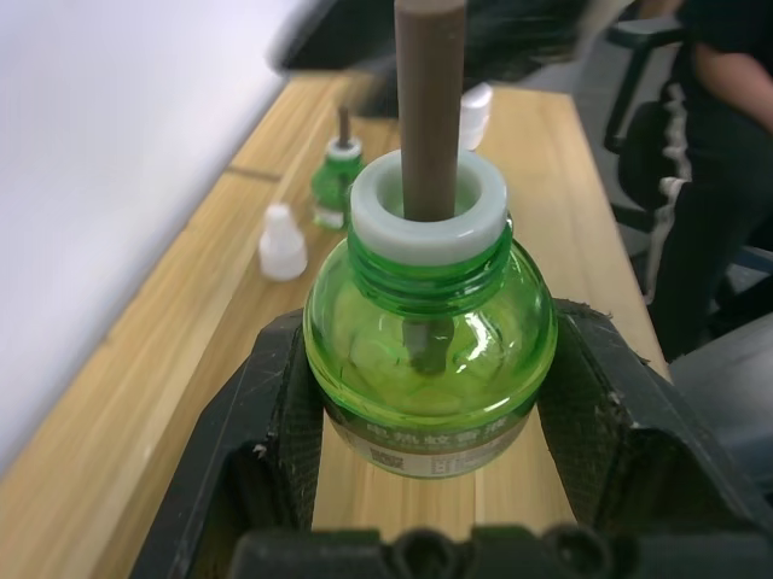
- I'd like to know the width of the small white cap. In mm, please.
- 26 mm
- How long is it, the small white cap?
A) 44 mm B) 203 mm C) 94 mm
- A
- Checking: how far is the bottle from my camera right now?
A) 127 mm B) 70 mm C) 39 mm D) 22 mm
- B
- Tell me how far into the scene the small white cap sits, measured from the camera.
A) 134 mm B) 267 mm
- B
